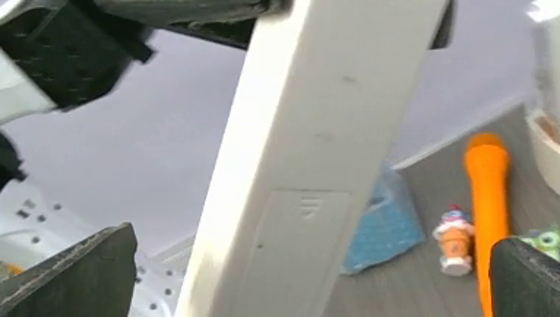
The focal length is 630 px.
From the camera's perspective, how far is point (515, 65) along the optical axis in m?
0.821

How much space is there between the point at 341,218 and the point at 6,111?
0.295 metres

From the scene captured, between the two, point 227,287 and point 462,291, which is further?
point 462,291

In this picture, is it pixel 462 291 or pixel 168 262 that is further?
pixel 168 262

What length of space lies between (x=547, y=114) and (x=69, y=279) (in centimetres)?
58.9

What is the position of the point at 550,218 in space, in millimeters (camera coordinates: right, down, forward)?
(276, 61, 625)

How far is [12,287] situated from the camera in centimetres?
10.6

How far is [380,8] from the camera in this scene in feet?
0.440

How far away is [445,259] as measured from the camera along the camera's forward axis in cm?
63.1

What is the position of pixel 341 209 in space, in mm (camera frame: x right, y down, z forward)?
(16, 13, 158)

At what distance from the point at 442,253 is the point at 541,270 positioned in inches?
22.63

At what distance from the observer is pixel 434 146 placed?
0.831m

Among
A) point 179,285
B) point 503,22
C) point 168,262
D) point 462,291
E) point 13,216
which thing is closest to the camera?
point 13,216

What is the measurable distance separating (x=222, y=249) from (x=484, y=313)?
46.9 centimetres

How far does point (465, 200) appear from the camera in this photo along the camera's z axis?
2.302ft

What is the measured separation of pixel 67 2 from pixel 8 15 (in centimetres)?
5.2

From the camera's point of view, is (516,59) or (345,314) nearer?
(345,314)

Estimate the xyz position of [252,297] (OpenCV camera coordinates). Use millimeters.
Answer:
(-7, 36, 165)

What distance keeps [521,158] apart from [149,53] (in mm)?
506

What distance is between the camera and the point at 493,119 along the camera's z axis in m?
0.799

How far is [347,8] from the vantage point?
0.132 metres

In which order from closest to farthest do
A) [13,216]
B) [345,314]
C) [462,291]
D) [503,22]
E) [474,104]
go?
[13,216] → [462,291] → [345,314] → [503,22] → [474,104]

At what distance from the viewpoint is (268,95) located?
0.142 m
